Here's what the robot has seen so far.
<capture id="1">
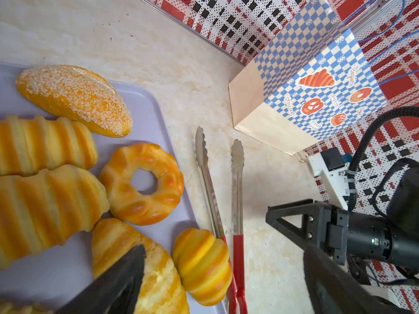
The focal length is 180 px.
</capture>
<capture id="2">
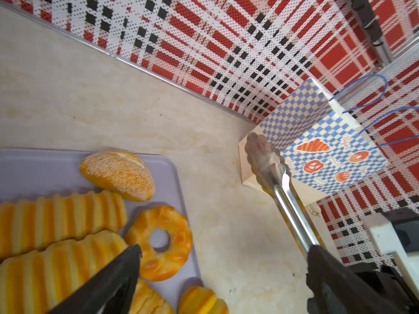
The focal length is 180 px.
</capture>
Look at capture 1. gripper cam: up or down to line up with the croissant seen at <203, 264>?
down
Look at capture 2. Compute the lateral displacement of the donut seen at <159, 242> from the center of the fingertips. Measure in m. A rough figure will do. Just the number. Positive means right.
-0.11
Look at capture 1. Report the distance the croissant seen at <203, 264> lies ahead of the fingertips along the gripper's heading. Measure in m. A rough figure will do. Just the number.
0.07
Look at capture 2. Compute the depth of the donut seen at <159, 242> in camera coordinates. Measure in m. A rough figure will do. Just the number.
0.30
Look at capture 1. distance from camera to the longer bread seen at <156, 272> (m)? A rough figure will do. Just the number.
0.18
